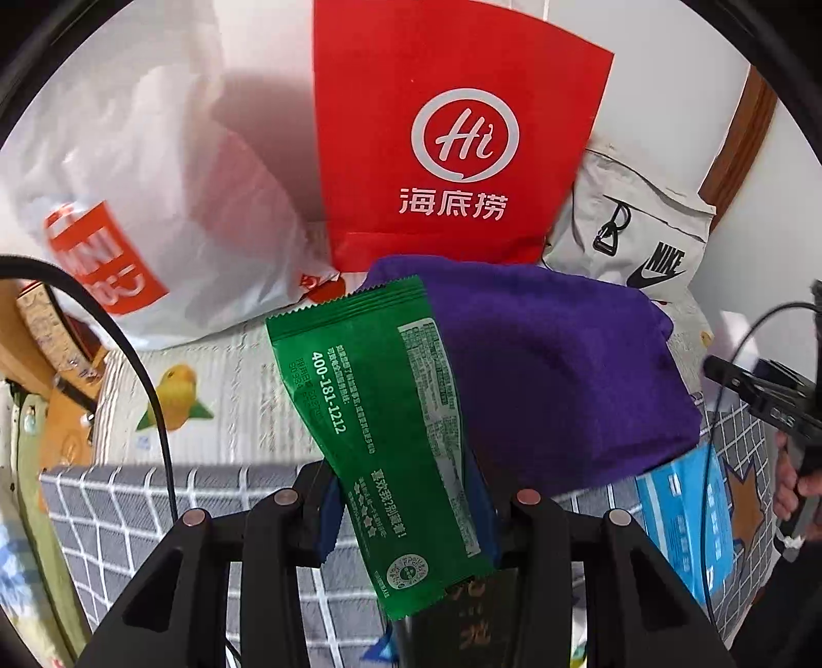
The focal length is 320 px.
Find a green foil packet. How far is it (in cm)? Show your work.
Pixel: (380, 427)
Endpoints: (332, 469), (460, 427)
Span in pixels = √((460 - 332)² + (469 - 427)²) = 135 px
True span ≈ 4.5 cm
Depth = focal length × true span / span in pixels = 320 × 4.5 / 135 = 10.7 cm
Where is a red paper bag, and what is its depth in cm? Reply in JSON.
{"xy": [452, 134], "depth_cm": 19.3}
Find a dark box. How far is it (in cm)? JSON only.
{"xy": [463, 617], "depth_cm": 12.3}
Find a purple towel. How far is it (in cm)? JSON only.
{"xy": [555, 370], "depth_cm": 27.5}
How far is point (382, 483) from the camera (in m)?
0.097
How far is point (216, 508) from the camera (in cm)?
17.5
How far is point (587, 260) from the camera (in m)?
0.303
